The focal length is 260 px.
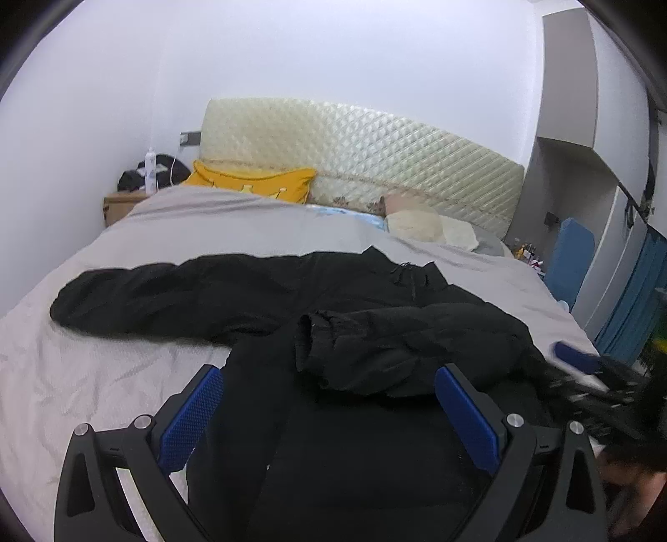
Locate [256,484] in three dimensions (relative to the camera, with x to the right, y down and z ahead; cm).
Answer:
(-6.5, 17.0, 17.2)

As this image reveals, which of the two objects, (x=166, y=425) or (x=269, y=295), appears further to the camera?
(x=269, y=295)

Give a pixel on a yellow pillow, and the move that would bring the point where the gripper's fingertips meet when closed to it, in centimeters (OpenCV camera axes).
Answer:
[259,179], offset (-31.1, -51.8, 88.7)

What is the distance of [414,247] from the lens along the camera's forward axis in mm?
800

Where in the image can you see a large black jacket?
(250,292)

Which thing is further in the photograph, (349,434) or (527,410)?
(527,410)

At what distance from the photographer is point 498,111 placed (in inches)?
35.86

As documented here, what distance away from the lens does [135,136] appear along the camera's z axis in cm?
96.2

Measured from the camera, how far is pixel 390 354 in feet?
0.87

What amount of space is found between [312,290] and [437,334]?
0.23 m

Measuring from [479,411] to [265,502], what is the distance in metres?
0.20

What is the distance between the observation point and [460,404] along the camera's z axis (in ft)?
0.27

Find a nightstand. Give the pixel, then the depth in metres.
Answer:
[121, 204], 0.896 metres

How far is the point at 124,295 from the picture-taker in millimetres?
316

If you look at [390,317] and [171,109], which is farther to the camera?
[171,109]

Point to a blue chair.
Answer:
[571, 259]

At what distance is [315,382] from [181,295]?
0.24 m

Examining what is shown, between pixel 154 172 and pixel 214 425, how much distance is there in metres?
1.18

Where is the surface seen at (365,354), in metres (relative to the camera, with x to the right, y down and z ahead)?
(0.037, 0.066, 0.259)

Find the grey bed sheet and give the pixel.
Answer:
[84, 375]

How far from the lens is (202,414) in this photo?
88 mm

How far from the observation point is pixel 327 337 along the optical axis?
0.866 ft

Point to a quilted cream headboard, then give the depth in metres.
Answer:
(375, 154), 1.065 metres
